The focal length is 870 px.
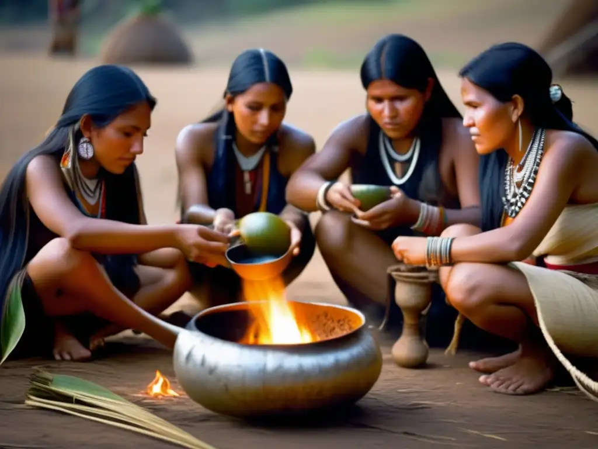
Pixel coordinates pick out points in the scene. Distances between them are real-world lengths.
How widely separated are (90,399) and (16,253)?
881 millimetres

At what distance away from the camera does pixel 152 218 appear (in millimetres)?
7004

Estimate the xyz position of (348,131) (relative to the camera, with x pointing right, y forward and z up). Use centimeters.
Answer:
(23, 400, 43)

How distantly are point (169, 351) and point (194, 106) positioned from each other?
8.46 meters

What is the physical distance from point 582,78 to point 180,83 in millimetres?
6221

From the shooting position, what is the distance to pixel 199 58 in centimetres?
1920

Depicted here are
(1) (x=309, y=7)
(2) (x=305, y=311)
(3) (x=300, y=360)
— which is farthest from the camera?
(1) (x=309, y=7)

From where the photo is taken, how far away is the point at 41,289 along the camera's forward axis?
3.42m

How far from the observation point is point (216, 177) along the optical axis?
13.4ft

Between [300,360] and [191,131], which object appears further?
[191,131]

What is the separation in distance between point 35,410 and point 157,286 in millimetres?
976

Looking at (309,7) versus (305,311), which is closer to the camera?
(305,311)

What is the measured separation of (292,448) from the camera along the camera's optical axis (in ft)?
8.47

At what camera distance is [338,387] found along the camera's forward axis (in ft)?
8.71

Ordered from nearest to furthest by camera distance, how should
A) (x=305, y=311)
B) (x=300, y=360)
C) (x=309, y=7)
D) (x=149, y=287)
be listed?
(x=300, y=360) → (x=305, y=311) → (x=149, y=287) → (x=309, y=7)

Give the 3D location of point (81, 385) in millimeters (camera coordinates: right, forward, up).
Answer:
(-744, 2963, -550)

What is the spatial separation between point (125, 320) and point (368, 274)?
114 cm

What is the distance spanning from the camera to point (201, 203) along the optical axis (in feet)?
12.9

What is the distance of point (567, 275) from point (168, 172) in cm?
617

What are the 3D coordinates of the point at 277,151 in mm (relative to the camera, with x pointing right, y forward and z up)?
(-101, 4109, 348)

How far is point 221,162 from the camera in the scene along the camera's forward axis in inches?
160

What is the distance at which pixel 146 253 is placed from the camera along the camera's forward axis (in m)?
3.94

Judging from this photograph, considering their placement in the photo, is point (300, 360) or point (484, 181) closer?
point (300, 360)
